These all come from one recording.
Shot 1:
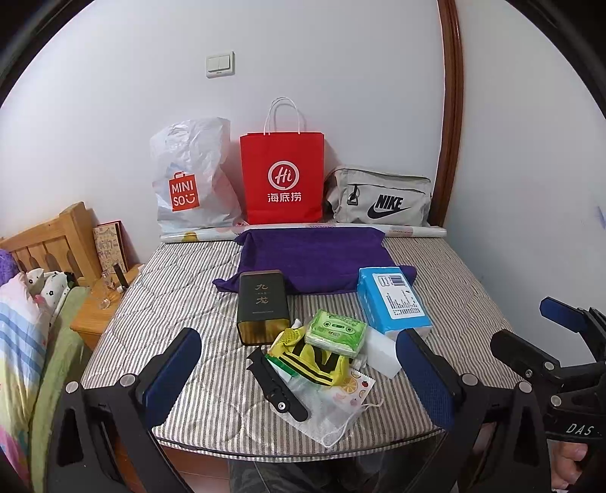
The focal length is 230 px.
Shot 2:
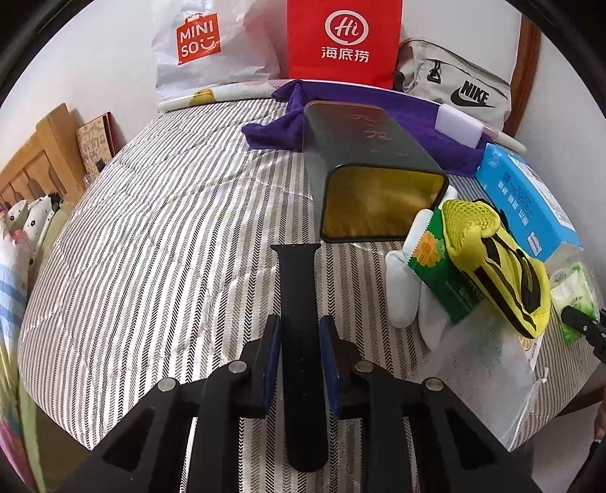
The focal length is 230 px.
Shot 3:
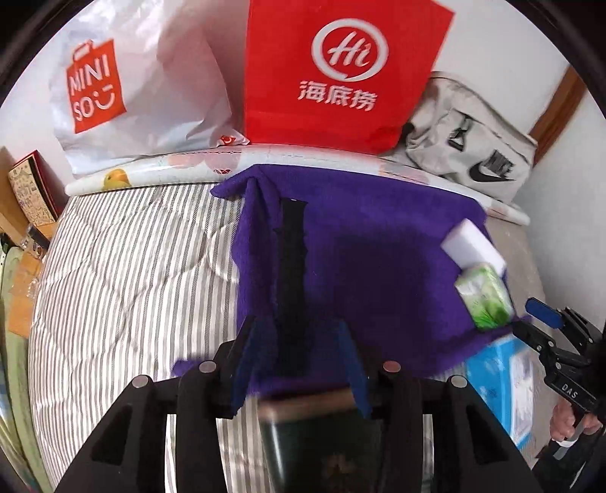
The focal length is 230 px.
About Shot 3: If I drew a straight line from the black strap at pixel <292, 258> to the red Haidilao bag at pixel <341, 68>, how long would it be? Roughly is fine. About 23 centimeters, straight-line.
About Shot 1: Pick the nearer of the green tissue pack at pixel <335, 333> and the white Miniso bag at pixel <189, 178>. The green tissue pack is closer.
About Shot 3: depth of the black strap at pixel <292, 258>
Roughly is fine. About 22 centimeters.
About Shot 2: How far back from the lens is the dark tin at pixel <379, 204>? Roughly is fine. It's about 13 centimeters away.
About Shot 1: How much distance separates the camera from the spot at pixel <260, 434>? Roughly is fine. 24 centimeters from the camera.
